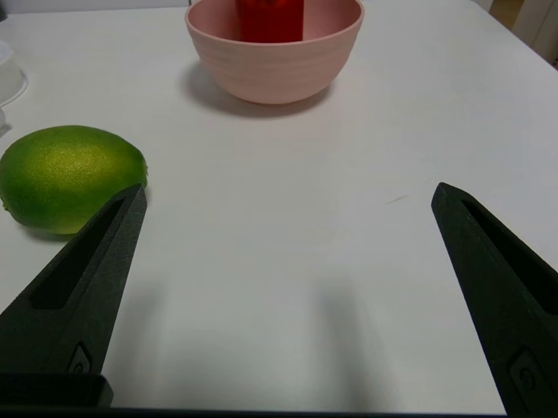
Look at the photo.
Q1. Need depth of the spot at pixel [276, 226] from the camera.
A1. The spot at pixel [276, 226] lies at roughly 24.8 centimeters from the camera.

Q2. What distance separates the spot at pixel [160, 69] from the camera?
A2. The photo places the spot at pixel [160, 69] at a depth of 40.7 centimeters.

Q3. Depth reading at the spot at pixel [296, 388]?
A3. In this image, the depth of the spot at pixel [296, 388] is roughly 17.6 centimeters.

